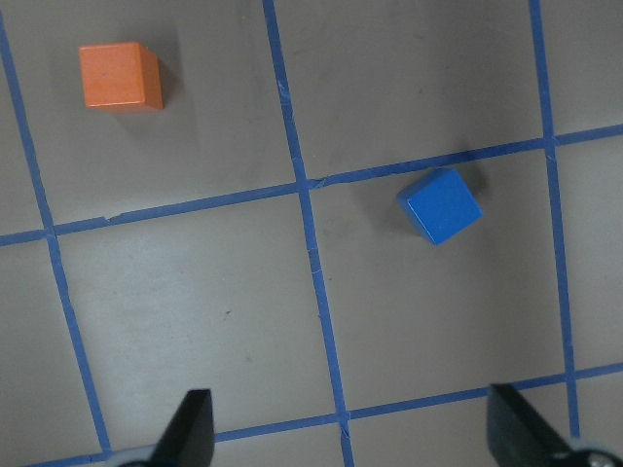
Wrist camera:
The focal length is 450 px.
[request] The blue block: nearer than 110 mm to the end effector's fingertips? (yes/no)
[reply] No.
